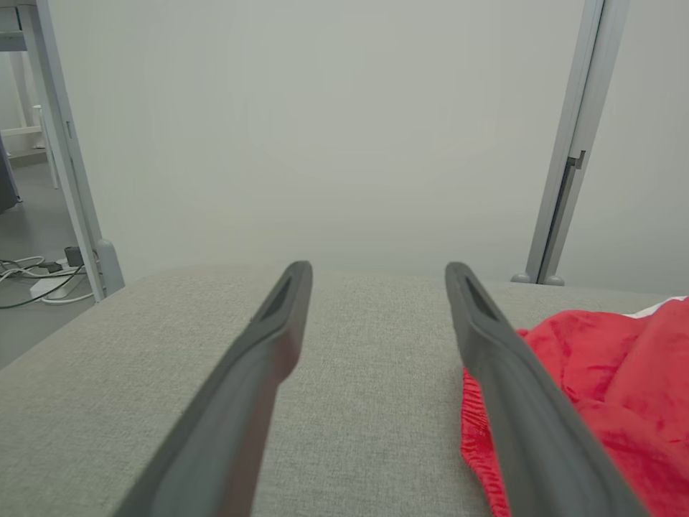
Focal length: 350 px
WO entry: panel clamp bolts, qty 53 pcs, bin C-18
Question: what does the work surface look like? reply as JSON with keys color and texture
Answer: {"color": "grey", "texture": "fabric-like"}

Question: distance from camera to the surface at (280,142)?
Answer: Estimated at 72.3 cm.

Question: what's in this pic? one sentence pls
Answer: A gripper's two grey fingers reach over a grey fabric-like surface with crumpled red cloth on the right and pale panels behind.

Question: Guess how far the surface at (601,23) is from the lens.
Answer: About 51.6 cm from the camera.

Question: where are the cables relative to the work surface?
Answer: The cables are on the floor to the left of the work surface, beyond its edge.

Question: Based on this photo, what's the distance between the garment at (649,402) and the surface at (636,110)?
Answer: approx 57.8 cm

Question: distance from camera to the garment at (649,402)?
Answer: I'd say 22.1 cm.

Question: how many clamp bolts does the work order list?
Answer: The work order lists 53 pcs of panel clamp bolts.

